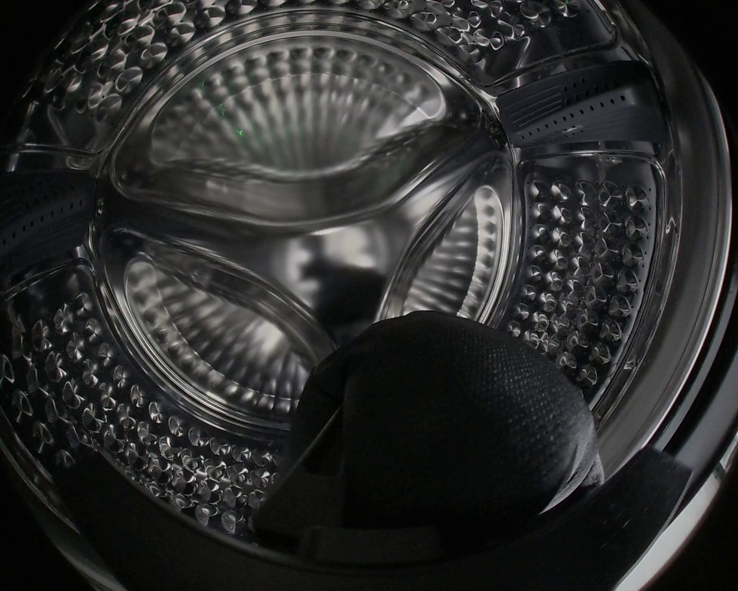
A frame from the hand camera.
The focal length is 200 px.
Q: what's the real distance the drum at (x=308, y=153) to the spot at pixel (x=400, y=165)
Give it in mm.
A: 75
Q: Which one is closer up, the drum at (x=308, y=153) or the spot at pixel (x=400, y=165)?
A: drum at (x=308, y=153)
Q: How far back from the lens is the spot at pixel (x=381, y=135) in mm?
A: 137
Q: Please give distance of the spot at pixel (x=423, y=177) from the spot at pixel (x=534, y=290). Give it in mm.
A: 206
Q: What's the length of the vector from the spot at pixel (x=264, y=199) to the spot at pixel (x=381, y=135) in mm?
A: 107
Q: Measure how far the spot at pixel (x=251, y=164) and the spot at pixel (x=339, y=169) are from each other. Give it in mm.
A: 64
